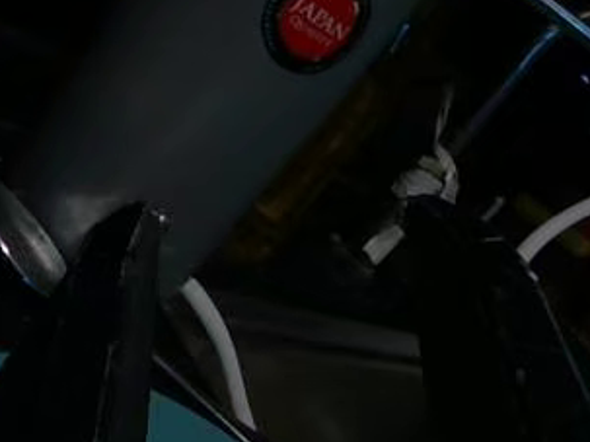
what is distance of the spot at x=98, y=55 to the camera
No need to be exact. Reply in plain English. Answer: Looking through the camera, the spot at x=98, y=55 is about 14 inches away.
Now find how far the spot at x=349, y=18 is from the spot at x=256, y=252. No need to be exact. Reply in plain English. Answer: Between the spot at x=256, y=252 and the spot at x=349, y=18, the distance is 9 inches.
camera to the spot at x=256, y=252 distance pls
No need to be exact. Reply in plain English. Answer: The camera sees the spot at x=256, y=252 at a depth of 20 inches.
From where this photo was taken, how far away is the spot at x=30, y=277? No need to be exact. Reply in plain English. Answer: The spot at x=30, y=277 sits 13 inches from the camera.
Which object, the spot at x=145, y=283 or the spot at x=349, y=18, has more distance to the camera? Reply in plain English. Answer: Between the spot at x=145, y=283 and the spot at x=349, y=18, the greater distance from the camera belongs to the spot at x=349, y=18.
Depth of the spot at x=193, y=94 from the viewer? No need to be exact. Reply in plain English. Answer: The estimated depth of the spot at x=193, y=94 from the camera is 13 inches.
